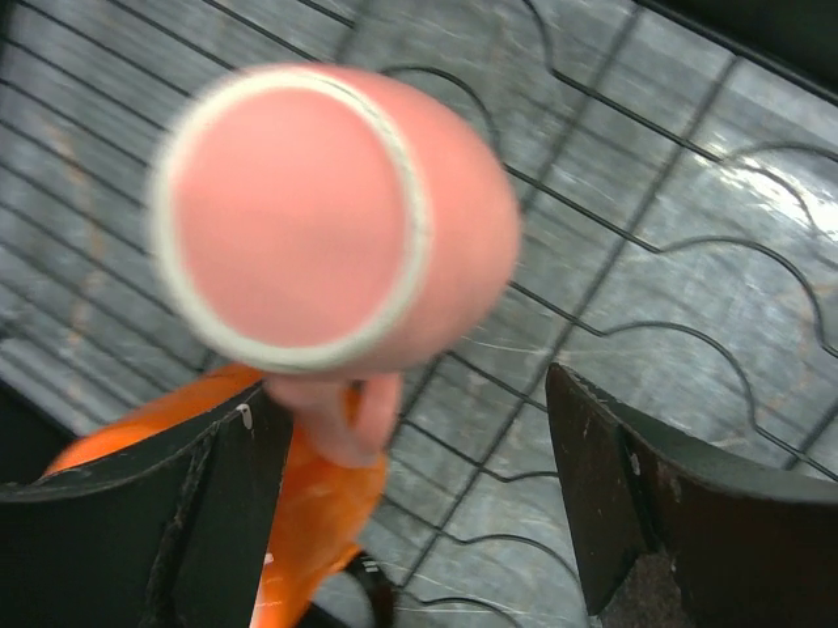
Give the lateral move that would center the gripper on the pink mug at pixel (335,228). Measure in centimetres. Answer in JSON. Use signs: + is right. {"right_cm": -1.5}
